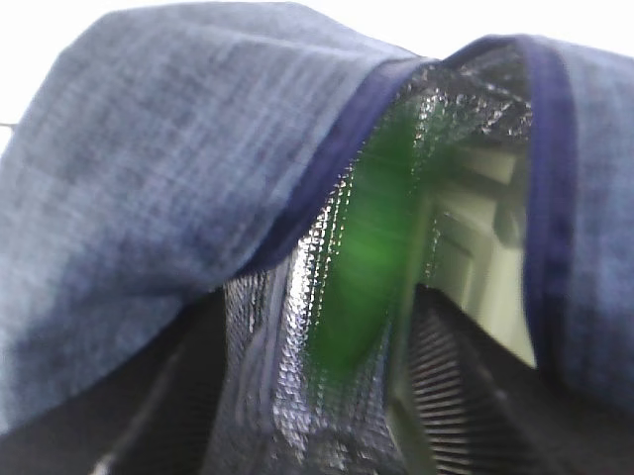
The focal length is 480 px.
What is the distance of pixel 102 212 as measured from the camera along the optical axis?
84mm

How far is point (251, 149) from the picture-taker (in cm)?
8.6

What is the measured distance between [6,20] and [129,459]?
41.1 cm

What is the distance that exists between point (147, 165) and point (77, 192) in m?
0.013

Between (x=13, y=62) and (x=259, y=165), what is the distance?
372 millimetres

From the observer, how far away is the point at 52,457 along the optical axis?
0.192 ft

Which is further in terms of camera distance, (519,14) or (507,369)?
(519,14)

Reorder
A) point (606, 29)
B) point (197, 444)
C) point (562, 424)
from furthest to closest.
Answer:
point (606, 29) → point (197, 444) → point (562, 424)

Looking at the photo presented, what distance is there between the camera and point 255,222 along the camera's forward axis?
8.6 centimetres

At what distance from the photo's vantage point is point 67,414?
0.229 feet

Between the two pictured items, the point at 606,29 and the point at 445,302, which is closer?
the point at 445,302

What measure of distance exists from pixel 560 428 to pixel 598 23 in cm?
21.4

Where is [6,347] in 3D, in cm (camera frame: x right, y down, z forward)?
(-5.3, 2.2, 8.3)

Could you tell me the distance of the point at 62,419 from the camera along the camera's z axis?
69 mm

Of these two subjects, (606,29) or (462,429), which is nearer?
(462,429)

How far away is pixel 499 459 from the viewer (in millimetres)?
67

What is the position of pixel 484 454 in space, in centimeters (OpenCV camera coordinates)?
(2.5, 3.5, 7.3)

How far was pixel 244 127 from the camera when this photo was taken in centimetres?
8.7

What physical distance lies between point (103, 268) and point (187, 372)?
0.024 m

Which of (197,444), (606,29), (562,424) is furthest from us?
(606,29)

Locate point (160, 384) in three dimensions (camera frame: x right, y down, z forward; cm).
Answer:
(-2.5, 2.6, 7.8)

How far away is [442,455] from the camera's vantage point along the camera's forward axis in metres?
0.096
